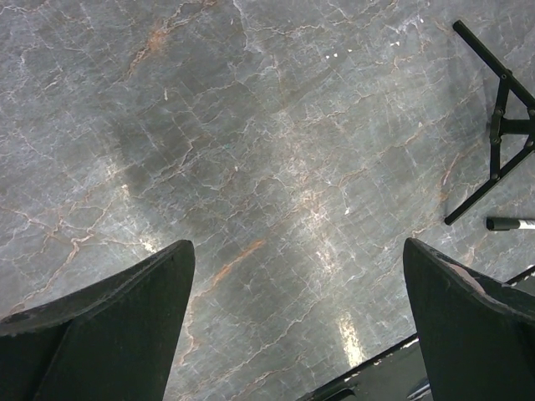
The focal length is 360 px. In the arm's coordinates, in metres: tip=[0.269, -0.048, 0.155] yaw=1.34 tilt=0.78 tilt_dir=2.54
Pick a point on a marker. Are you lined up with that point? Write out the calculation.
Marker: pixel (496, 223)
Spot straight below the gripper: (236, 195)
Gap right in the image ≈ 0.274 m
Gap up in the image ≈ -0.046 m
Image right, in the arm's axes = (cos(yaw), sin(yaw)) = (cos(1.34), sin(1.34)) = (0.229, 0.973)
Image up, in the arm's axes = (-sin(yaw), cos(yaw)) = (-0.973, 0.229)
Move = gap right × image right + gap up × image up = 0.274 × (0.229, 0.973) + (-0.046) × (-0.973, 0.229) = (0.108, 0.256) m
New position = tip + move = (0.269, -0.048) + (0.108, 0.256) = (0.377, 0.208) m
Length of the move = √(0.108² + 0.256²) = 0.278 m
Lined up (within 0.02 m)? 0.278 ≥ 0.02, so no
